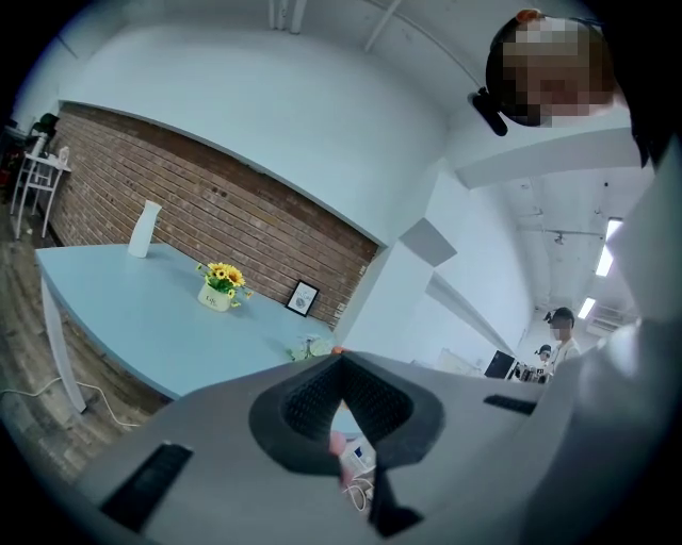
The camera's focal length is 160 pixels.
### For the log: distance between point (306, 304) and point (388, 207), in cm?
85 cm

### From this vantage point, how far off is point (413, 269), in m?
1.06 m

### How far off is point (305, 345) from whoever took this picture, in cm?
52 cm

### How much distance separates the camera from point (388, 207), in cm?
101 cm

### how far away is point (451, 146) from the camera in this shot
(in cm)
101 cm

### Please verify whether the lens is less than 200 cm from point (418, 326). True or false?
True

